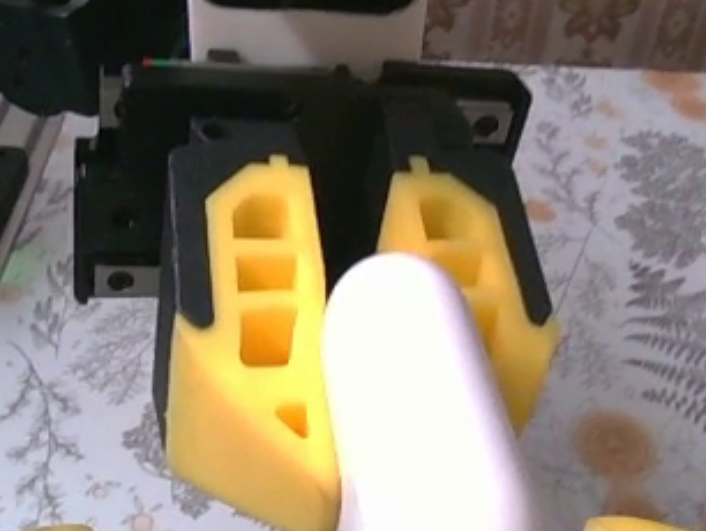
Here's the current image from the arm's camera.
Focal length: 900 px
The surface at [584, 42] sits 77.2 centimetres from the camera.
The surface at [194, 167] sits 16.3 centimetres from the camera.
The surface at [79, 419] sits 43.3 centimetres from the camera.
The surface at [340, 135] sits 19.2 centimetres from the camera.
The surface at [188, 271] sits 14.9 centimetres from the camera.
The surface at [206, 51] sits 19.5 centimetres from the camera.
